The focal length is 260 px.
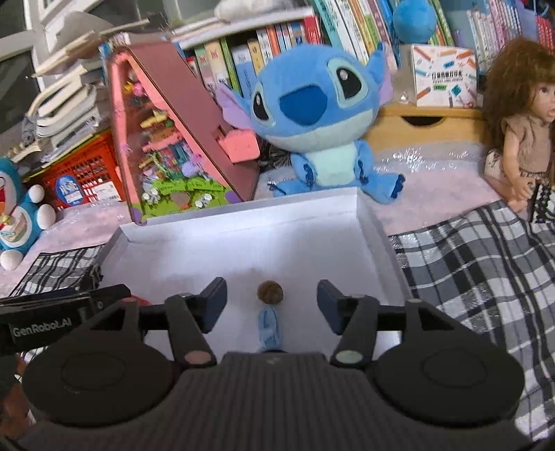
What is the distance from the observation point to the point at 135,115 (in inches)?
10.44

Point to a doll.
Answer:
[520,138]

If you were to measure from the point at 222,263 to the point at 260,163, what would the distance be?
19.4cm

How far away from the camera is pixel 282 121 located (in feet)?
0.816

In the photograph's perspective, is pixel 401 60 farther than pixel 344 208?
Yes

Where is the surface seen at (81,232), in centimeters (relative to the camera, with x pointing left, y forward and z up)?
(34.6, 37.0, -1.9)

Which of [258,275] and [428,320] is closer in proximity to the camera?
[428,320]

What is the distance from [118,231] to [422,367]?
0.342 m

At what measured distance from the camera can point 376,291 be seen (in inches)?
7.52

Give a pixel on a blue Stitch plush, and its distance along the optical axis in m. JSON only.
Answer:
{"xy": [312, 115], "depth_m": 0.233}

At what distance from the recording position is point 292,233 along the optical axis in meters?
0.265

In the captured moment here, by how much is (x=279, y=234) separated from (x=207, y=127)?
156mm

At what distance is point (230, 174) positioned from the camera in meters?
0.307

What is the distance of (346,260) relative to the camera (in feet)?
0.735

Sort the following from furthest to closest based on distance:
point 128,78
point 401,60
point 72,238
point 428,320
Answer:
point 72,238 > point 401,60 > point 128,78 > point 428,320

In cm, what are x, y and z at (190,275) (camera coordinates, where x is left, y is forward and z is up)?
(8.3, 24.4, -5.3)

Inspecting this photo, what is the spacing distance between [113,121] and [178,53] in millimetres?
127

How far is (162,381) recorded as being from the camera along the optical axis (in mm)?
45

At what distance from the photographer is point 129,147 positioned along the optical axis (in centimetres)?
28.3
